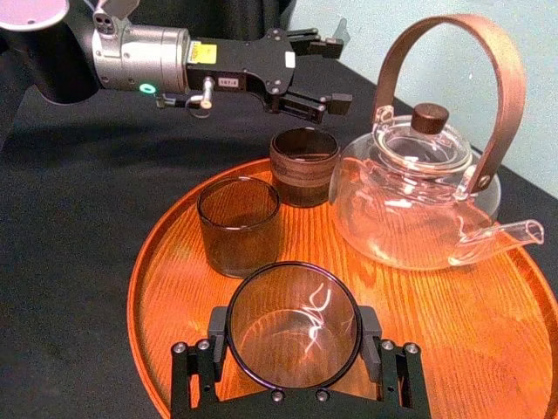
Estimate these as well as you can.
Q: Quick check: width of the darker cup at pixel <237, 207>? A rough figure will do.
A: Close to 0.06 m.
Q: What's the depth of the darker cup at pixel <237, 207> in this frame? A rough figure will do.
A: The darker cup at pixel <237, 207> sits about 0.32 m away.
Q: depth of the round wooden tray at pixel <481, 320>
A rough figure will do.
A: About 0.26 m from the camera.
